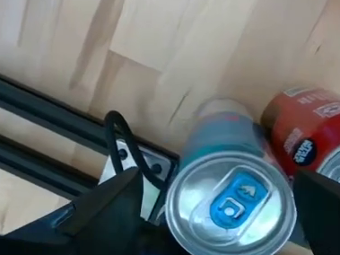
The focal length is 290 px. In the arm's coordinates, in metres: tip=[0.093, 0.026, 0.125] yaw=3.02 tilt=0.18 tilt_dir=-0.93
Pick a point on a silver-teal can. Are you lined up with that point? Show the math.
Silver-teal can: pixel (230, 201)
Where the gripper would land: (210, 175)
Offset right in the image ≈ 0.007 m
Offset up in the image ≈ -0.011 m
Image right, in the arm's axes = (cos(yaw), sin(yaw)) = (cos(3.02), sin(3.02)) = (-0.993, 0.121)
Image up, in the arm's axes = (-sin(yaw), cos(yaw)) = (-0.121, -0.993)
Move = offset right × image right + offset up × image up = 0.007 × (-0.993, 0.121) + (-0.011) × (-0.121, -0.993) = (-0.006, 0.012) m
New position = tip + move = (0.093, 0.026) + (-0.006, 0.012) = (0.087, 0.038) m
Length of the move = √((-0.006)² + 0.012²) = 0.013 m
Lined up (within 0.02 m)? 0.013 < 0.02, so yes
